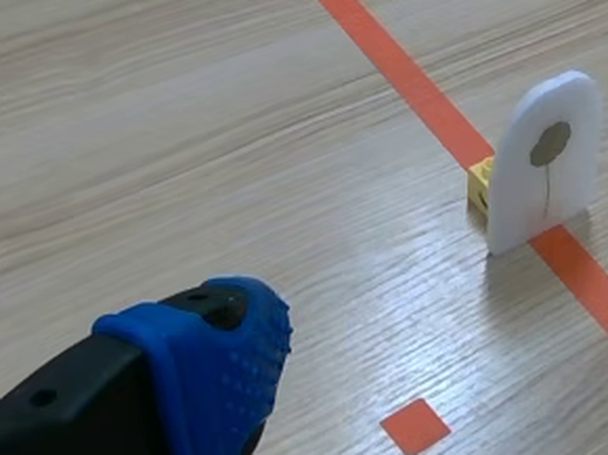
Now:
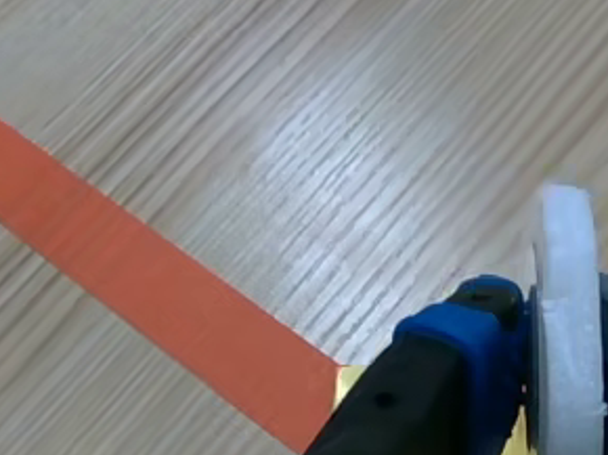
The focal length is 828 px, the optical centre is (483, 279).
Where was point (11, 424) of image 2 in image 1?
[363, 141]
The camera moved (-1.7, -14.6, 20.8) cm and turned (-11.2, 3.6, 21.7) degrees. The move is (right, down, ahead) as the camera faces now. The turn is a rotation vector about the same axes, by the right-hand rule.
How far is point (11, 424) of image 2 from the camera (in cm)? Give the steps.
Match in image 1: (363, 141)
Lens distortion: small
Without the rotation = (363, 141) rotated by (11.2, -3.6, -21.7) degrees = (226, 37)
Shift in y = 37 - 424 = -387 px
Pixels from centre = 37 - 279 = -242 px
Depth = (focal length * move down - pixels from centre * move ahead) / shift = (828 * (-14.6) - (-242) * 20.8) / (-387) = (-12088.8 - (-5033.6)) / (-387) = -7055.2 / (-387) = 18.2 cm
